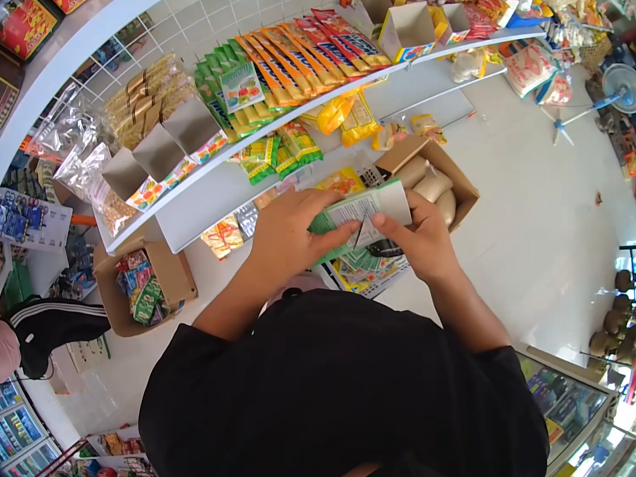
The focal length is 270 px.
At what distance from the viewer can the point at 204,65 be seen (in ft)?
1.583

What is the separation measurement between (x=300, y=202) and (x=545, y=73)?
234.6cm

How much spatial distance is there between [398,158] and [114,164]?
802 millimetres

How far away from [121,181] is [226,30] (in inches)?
16.71

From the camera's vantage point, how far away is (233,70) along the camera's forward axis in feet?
1.507

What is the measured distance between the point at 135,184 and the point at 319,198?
0.379 metres

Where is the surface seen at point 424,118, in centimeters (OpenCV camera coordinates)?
(56.9, -64.8, 123.7)

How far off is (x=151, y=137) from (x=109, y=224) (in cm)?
23.2

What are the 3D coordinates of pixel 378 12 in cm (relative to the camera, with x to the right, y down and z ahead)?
(13.9, -55.3, 45.7)

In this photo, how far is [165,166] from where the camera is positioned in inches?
18.67

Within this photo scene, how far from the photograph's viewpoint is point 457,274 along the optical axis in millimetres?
273

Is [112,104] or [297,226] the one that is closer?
[297,226]

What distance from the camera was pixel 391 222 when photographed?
272mm

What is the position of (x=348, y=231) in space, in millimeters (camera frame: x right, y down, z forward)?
(35, -8, 298)

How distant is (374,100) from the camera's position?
4.401 ft

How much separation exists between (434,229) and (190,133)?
46.7cm

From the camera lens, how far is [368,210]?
28.4 cm

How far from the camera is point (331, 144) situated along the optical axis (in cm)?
84.0

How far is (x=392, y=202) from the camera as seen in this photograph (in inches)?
11.17
